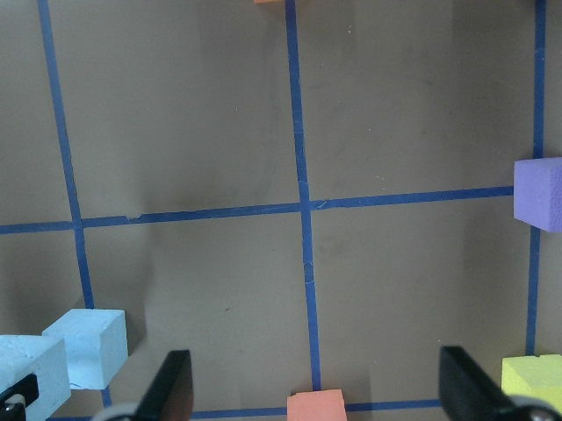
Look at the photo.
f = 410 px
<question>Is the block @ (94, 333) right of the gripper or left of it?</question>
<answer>Left</answer>
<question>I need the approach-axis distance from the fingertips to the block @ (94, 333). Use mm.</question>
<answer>~228 millimetres</answer>
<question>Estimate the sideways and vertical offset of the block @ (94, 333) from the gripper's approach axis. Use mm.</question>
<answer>Left: 196 millimetres / down: 88 millimetres</answer>
